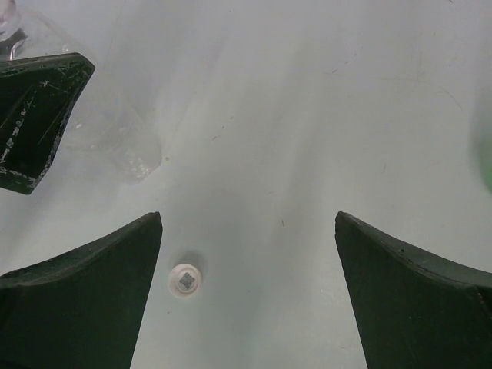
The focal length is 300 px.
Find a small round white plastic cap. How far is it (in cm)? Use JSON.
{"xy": [185, 277], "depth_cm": 28.5}
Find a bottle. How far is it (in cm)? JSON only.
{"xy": [106, 127], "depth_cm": 35.1}
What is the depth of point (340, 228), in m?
0.141
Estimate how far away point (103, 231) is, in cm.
31.0
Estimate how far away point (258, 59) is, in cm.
35.8
